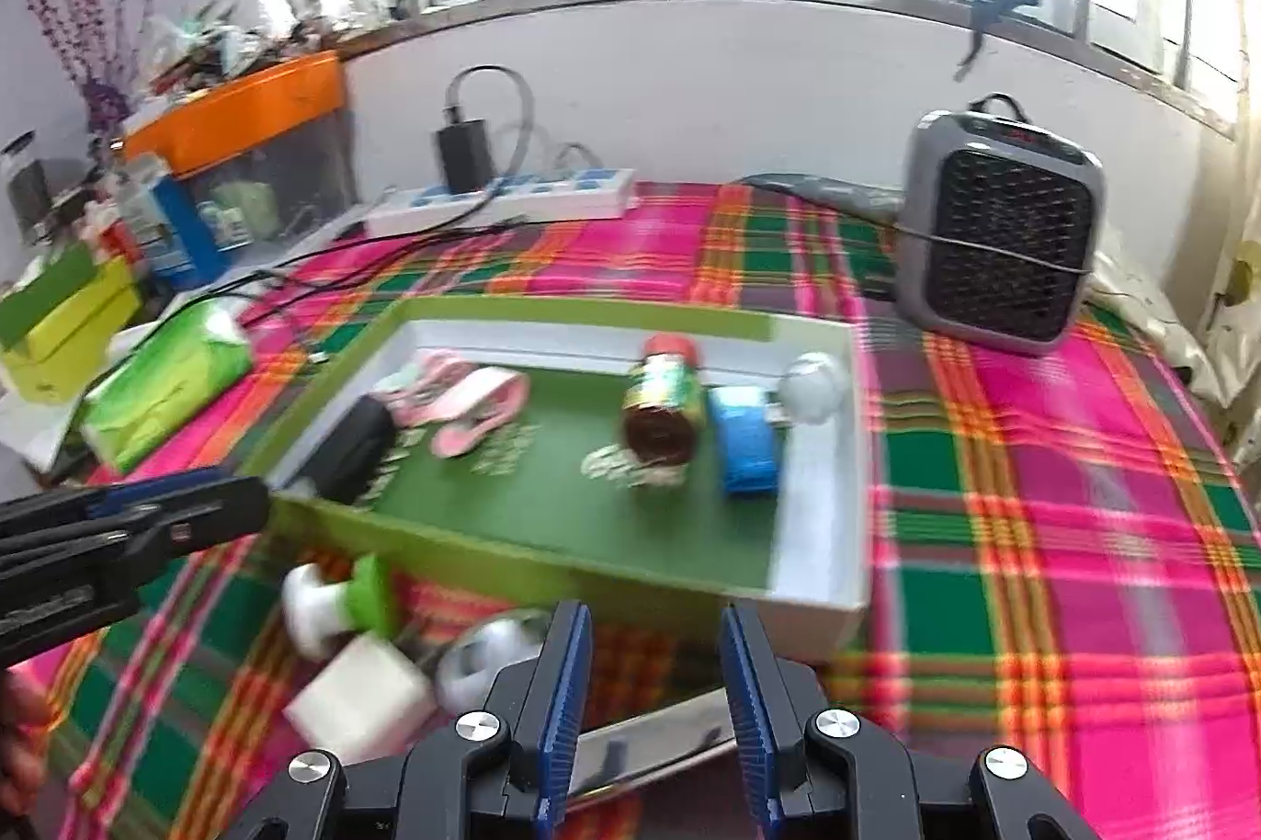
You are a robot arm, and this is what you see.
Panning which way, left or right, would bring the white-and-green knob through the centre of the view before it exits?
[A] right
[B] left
B
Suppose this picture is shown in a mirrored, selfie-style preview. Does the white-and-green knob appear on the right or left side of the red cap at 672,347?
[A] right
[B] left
A
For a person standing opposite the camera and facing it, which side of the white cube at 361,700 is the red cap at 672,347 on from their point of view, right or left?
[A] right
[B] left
B
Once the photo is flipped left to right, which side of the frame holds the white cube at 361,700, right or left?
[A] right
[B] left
A
